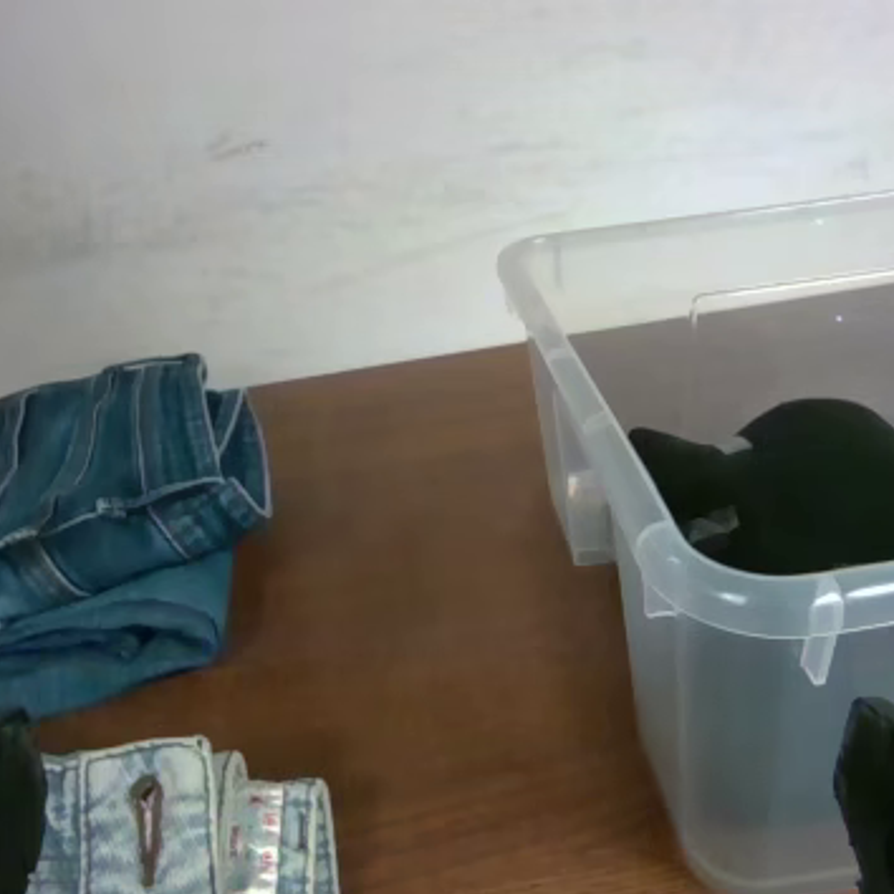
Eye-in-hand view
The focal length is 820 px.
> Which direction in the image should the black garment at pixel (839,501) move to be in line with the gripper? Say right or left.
left
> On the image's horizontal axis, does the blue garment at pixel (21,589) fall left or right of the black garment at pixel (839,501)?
left
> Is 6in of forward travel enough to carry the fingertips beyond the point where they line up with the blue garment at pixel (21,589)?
No
